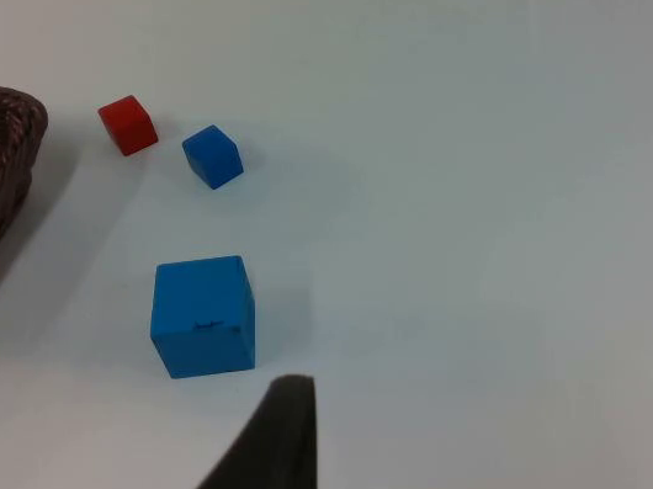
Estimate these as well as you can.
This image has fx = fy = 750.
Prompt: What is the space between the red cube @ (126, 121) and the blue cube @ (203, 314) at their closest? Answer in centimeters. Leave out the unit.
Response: 16

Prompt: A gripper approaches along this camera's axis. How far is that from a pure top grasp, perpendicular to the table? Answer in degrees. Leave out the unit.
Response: 39

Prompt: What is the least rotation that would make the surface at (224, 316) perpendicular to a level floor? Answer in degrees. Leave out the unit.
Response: 88

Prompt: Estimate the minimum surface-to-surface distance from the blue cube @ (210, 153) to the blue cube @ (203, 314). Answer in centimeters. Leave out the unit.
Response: 10

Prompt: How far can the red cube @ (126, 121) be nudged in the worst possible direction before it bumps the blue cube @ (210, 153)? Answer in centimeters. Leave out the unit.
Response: 4

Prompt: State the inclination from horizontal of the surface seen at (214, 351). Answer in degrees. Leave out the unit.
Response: 90

